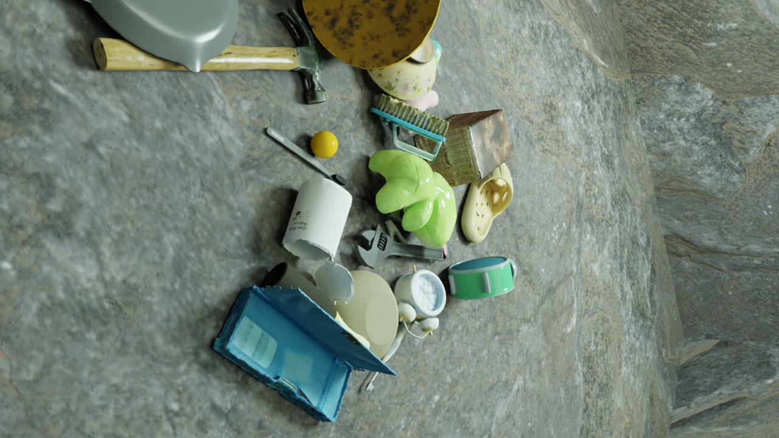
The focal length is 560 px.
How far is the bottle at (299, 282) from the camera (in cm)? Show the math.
Edges: (262, 281), (369, 346)
Physical size across the line of sight ≈ 17.3 cm
Size in pixels = √((369 − 262)² + (346 − 281)²) = 125 px
Depth = focal length × physical size ÷ size in pixels = 560 × 17.3 ÷ 125 = 77.5 cm
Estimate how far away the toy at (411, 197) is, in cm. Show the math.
Edges: (369, 161), (455, 225)
Physical size across the line of sight ≈ 18.4 cm
Size in pixels = √((455 − 369)² + (225 − 161)²) = 107 px
Depth = focal length × physical size ÷ size in pixels = 560 × 18.4 ÷ 107 = 96.3 cm
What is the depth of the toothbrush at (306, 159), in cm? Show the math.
Edges: (264, 128), (346, 185)
Physical size across the line of sight ≈ 14.6 cm
Size in pixels = √((346 − 264)² + (185 − 128)²) = 100 px
Depth = focal length × physical size ÷ size in pixels = 560 × 14.6 ÷ 100 = 81.8 cm
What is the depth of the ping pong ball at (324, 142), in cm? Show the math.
Edges: (310, 144), (338, 144)
Physical size across the line of sight ≈ 4.2 cm
Size in pixels = 338 − 310 = 28 px
Depth = focal length × physical size ÷ size in pixels = 560 × 4.2 ÷ 28 = 84.0 cm
